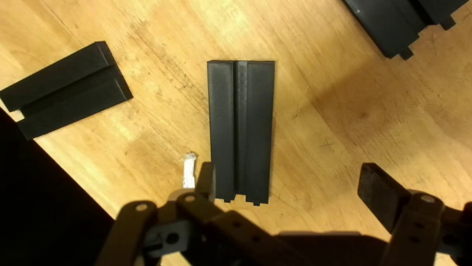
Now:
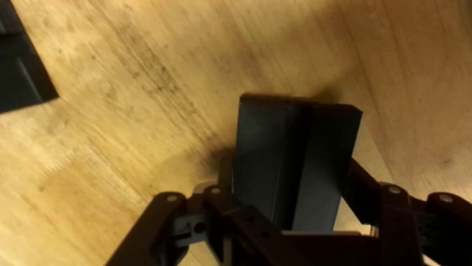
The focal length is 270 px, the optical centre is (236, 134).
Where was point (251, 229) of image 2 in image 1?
on the gripper
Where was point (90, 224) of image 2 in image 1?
[153, 175]
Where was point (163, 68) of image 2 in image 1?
[184, 74]
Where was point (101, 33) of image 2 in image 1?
[152, 60]
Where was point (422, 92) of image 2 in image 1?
[335, 71]
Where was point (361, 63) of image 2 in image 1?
[293, 58]
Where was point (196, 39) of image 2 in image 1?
[200, 57]
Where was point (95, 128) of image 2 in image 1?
[152, 113]
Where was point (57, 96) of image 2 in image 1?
[132, 96]
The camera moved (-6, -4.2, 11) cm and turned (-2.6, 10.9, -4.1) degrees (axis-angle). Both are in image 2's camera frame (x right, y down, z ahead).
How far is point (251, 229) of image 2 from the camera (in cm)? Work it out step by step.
Match in image 1: it moves with the camera, so can't triangulate
Depth by eye ~ 8.8 cm
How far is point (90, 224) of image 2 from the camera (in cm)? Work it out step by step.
Match in image 1: (153, 175)
Lens distortion: small
Without the rotation = (153, 175) rotated by (2.6, -10.9, 4.1) degrees = (91, 157)
Parallax in y = 157 - 224 = -67 px
Pixels from centre = 157 - 134 = 23 px
Depth = (focal length * move down - pixels from centre * move ahead) / parallax = (270 * (-4.2) - 23 * 11) / (-67) = (-1134 - 253) / (-67) = -1387 / (-67) = 20.7 cm
